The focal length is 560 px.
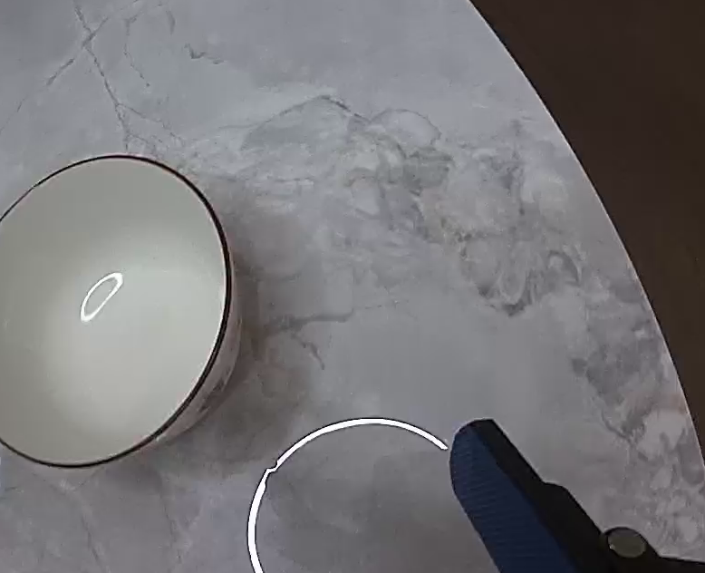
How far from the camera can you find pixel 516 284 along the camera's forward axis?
0.206 m

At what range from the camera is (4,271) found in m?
0.183

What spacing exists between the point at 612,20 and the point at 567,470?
1.401m

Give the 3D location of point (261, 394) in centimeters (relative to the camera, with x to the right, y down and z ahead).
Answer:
(-3.3, 4.1, 20.5)

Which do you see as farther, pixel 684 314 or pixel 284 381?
pixel 684 314

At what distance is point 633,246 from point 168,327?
1053 mm

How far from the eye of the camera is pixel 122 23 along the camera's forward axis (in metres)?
0.294

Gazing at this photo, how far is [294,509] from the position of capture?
18.9 centimetres

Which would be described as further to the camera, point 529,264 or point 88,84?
point 88,84

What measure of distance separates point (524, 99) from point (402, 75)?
58mm

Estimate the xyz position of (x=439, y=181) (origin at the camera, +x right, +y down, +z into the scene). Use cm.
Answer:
(3.7, -4.2, 22.5)

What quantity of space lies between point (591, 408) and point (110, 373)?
0.588 ft

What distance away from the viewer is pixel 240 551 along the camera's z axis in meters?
0.186

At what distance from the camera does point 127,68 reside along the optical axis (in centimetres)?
27.8

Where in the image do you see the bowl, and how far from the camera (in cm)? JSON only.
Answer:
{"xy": [97, 312], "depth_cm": 20.0}

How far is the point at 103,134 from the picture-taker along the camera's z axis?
0.263 m

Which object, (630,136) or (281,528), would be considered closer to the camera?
(281,528)

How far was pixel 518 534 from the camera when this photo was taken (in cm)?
8.8
